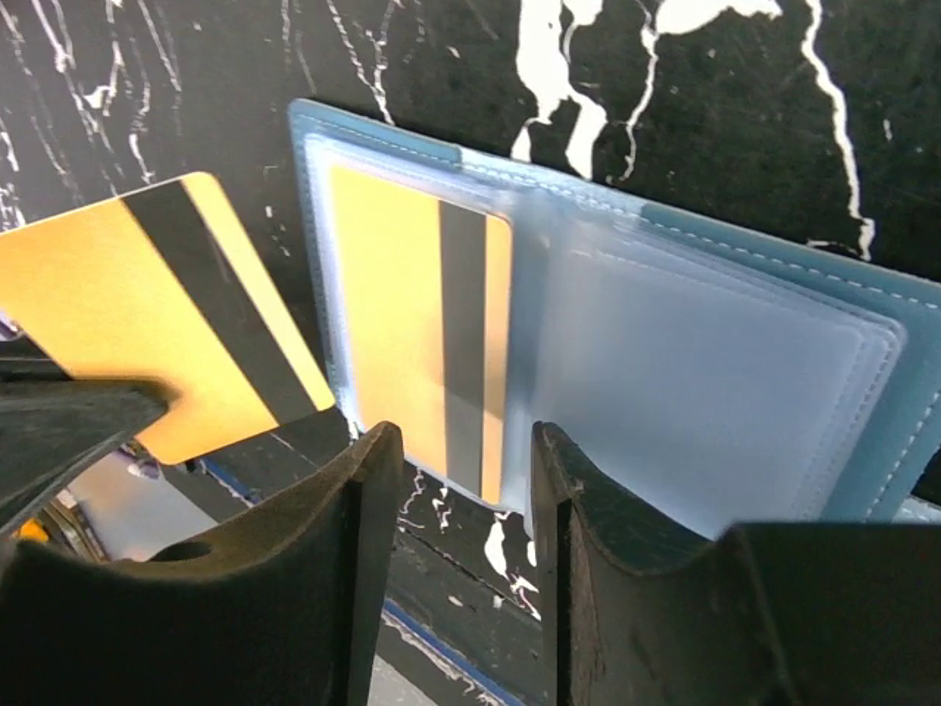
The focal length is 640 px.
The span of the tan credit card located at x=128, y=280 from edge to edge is 5.5 cm.
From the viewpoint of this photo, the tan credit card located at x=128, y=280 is 14.1 cm away.
